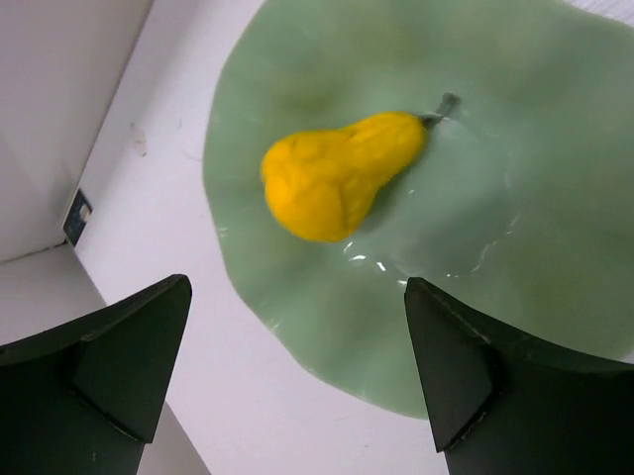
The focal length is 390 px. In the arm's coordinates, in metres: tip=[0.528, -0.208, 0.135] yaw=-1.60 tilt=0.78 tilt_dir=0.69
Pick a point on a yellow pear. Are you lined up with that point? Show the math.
Yellow pear: pixel (322, 175)
Where the gripper would land if lowered straight down: (405, 217)
Offset right in the image ~ -0.017 m
Offset up in the image ~ 0.034 m
Image right, in the arm's axes = (cos(yaw), sin(yaw)) = (cos(-1.60), sin(-1.60)) = (-0.029, -1.000)
Image up, in the arm's axes = (-sin(yaw), cos(yaw)) = (1.000, -0.029)
Move = offset right * image right + offset up * image up = -0.017 * (-0.029, -1.000) + 0.034 * (1.000, -0.029) = (0.034, 0.016) m
New position = tip + move = (0.528, -0.208) + (0.034, 0.016) = (0.562, -0.192) m
Length of the move = sqrt(0.034**2 + 0.016**2) = 0.038 m
Lined up (within 0.02 m)? 0.038 >= 0.02, so no
